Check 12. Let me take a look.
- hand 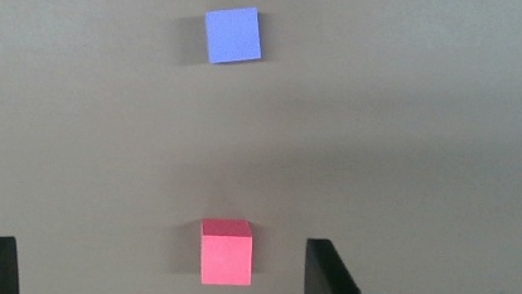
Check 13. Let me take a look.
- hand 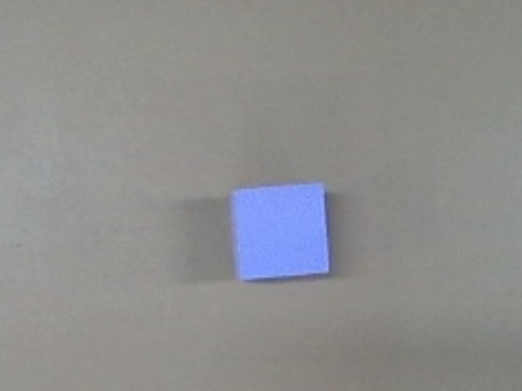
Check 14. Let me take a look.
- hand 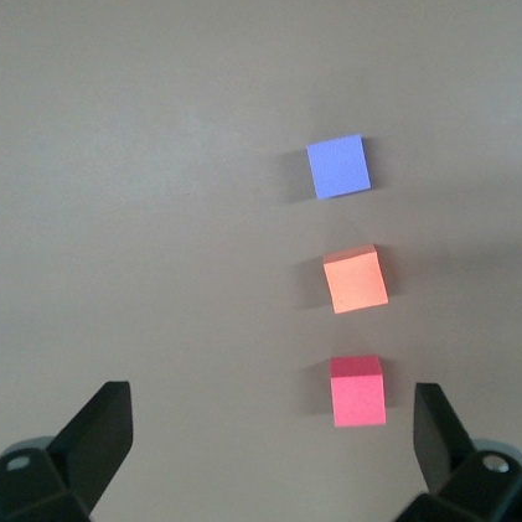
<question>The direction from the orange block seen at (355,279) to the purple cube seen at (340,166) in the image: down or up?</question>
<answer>up</answer>
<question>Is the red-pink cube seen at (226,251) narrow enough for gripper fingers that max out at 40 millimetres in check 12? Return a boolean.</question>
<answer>false</answer>
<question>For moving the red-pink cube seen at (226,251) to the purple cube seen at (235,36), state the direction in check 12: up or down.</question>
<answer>up</answer>
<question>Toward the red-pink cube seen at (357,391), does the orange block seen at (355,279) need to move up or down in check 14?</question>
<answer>down</answer>
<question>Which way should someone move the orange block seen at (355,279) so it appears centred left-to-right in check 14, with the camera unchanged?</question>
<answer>left</answer>
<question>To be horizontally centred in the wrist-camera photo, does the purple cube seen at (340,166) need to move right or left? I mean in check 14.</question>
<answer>left</answer>
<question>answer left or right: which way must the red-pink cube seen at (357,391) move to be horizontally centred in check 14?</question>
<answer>left</answer>
